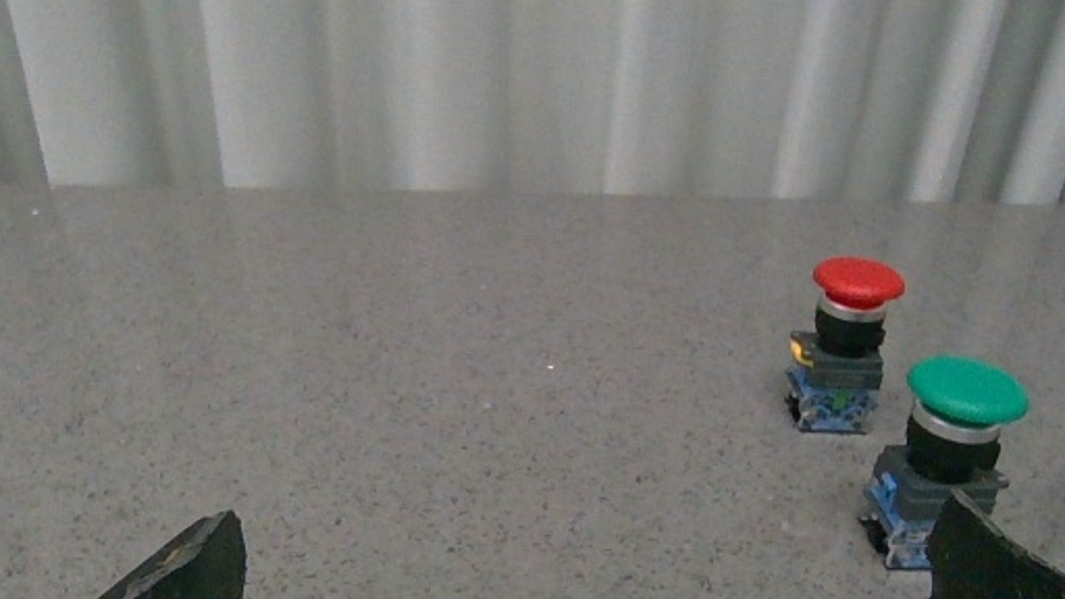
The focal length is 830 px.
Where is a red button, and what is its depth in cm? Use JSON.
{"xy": [860, 283], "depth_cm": 35.6}
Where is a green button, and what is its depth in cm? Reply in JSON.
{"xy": [957, 387], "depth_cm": 28.1}
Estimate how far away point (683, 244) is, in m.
0.608
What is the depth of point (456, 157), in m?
0.683
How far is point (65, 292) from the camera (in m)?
0.521
